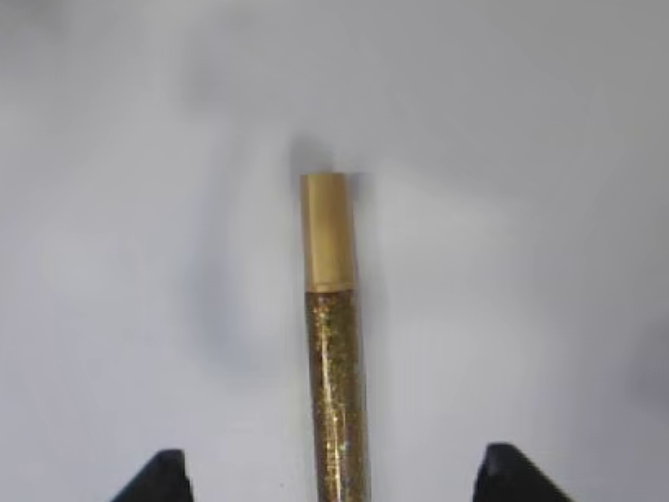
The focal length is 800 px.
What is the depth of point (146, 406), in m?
0.237
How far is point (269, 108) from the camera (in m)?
0.223
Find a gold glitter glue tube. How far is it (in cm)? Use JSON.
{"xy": [334, 336], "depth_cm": 21.9}
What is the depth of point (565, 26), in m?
0.216
